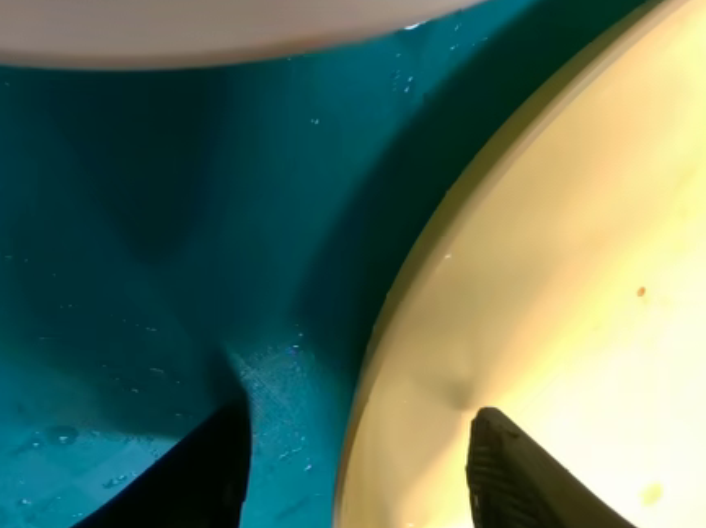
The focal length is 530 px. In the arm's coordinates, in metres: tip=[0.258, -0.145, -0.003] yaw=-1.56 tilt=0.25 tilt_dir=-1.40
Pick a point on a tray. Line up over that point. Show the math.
Tray: pixel (30, 243)
Going straight down, the gripper lands at: (354, 431)
Offset right in the image: about -0.047 m
Offset up in the image: about 0.039 m
Image right, in the arm's axes = (cos(yaw), sin(yaw)) = (cos(-1.56), sin(-1.56)) = (0.011, -1.000)
Image up, in the arm's axes = (-sin(yaw), cos(yaw)) = (1.000, 0.011)
Move = offset right * image right + offset up * image up = -0.047 * (0.011, -1.000) + 0.039 * (1.000, 0.011) = (0.038, 0.047) m
Target = tip + move = (0.258, -0.145) + (0.038, 0.047) = (0.296, -0.098) m
Distance to move = sqrt(0.038^2 + 0.047^2) = 0.060 m
Lined up already (within 0.02 m)? 0.060 >= 0.02, so no
